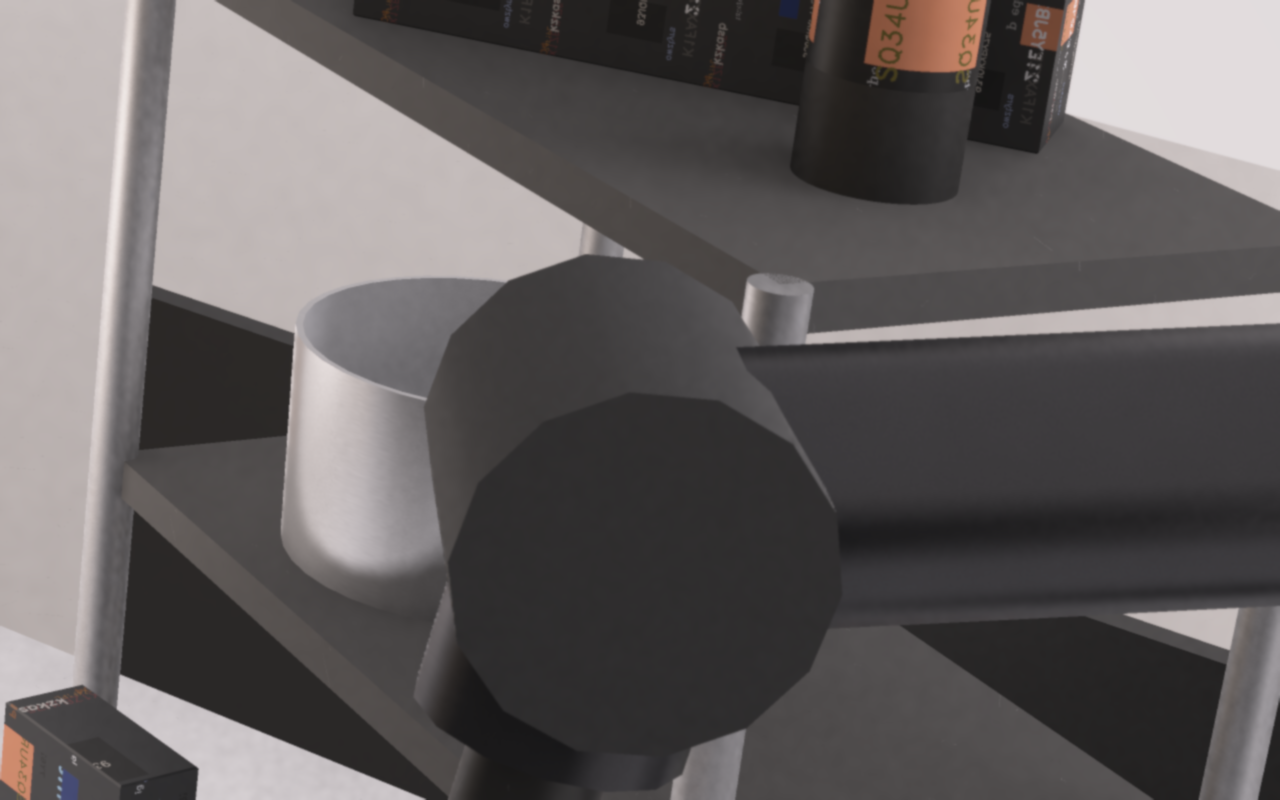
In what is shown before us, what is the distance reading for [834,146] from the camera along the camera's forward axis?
1.151 metres

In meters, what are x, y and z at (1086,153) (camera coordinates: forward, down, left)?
(1.250, -0.092, -0.167)

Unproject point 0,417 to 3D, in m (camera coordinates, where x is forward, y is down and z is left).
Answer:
(4.066, 0.021, 0.778)

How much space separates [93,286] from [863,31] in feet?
11.564

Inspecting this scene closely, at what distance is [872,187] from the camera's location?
3.772 ft

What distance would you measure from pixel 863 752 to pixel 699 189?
0.272m

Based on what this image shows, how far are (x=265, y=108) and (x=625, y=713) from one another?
4.704 meters

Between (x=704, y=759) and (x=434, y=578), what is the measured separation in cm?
28.4

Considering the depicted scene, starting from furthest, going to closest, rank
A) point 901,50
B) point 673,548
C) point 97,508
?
point 97,508 > point 901,50 > point 673,548

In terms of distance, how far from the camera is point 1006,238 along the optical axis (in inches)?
44.51

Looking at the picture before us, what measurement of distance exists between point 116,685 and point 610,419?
0.729m

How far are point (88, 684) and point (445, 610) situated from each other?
2.104ft

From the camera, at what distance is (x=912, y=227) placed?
1.128m

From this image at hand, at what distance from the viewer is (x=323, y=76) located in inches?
225.98

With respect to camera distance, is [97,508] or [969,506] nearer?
[969,506]

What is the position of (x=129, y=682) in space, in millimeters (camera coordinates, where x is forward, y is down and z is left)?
(1864, 158, 285)

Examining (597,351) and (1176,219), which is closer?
(597,351)

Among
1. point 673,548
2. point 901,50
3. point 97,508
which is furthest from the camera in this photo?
point 97,508

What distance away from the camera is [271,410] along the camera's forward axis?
2.125 meters

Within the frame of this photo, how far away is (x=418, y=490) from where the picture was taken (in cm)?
134.4

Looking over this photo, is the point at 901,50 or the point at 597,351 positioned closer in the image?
the point at 597,351

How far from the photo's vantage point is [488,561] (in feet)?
2.806

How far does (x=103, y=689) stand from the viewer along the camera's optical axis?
59.83 inches
